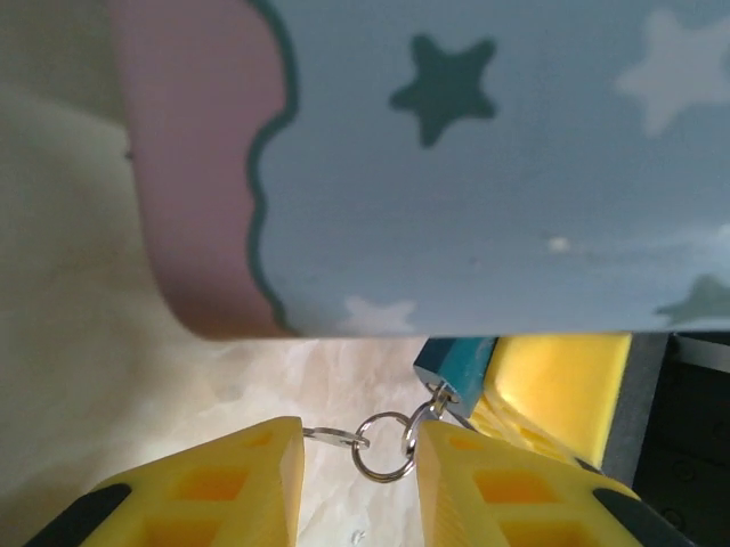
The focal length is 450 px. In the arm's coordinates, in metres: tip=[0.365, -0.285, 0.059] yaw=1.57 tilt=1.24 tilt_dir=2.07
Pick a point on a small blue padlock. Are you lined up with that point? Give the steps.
Small blue padlock: pixel (457, 361)
Spot straight below the gripper: (199, 416)
Error right in the image ≈ 0.012 m
Error up in the image ≈ 0.015 m
Image right, in the arm's axes = (cos(yaw), sin(yaw)) = (cos(1.57), sin(1.57)) = (0.001, 1.000)
Image up, in the arm's axes = (-sin(yaw), cos(yaw)) = (-1.000, 0.001)
Move = error right * image right + error up * image up = 0.012 * (0.001, 1.000) + 0.015 * (-1.000, 0.001) = (-0.015, 0.012) m
Target = tip + move = (0.365, -0.285) + (-0.015, 0.012) = (0.350, -0.273) m
Length of the move = sqrt((-0.015)^2 + 0.012^2) = 0.019 m
Lined up (within 0.02 m)? 0.019 < 0.02, so yes
